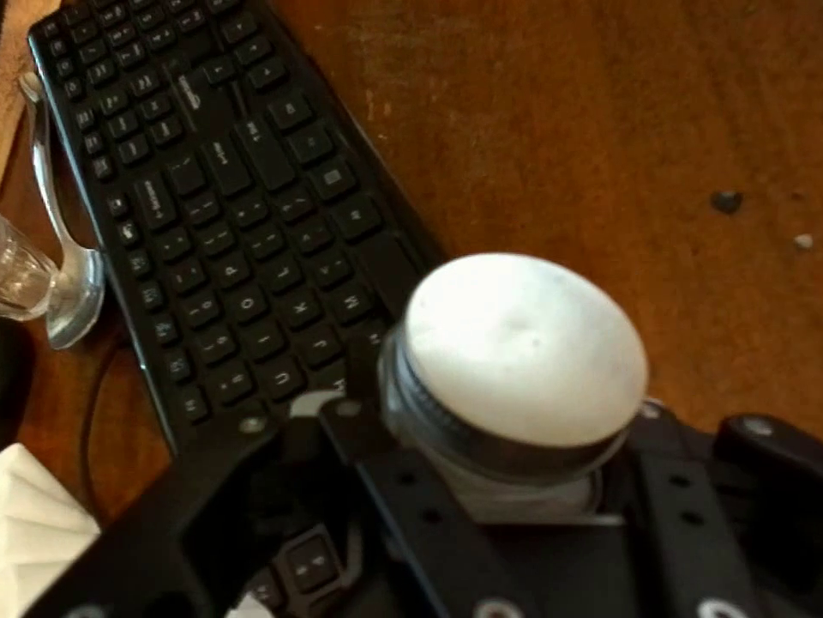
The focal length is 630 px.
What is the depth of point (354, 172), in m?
0.281
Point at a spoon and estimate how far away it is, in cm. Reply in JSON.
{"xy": [76, 299], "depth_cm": 30.9}
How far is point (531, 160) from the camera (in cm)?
27.3
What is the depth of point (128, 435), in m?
0.285
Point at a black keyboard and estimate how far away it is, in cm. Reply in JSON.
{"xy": [270, 250], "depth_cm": 27.2}
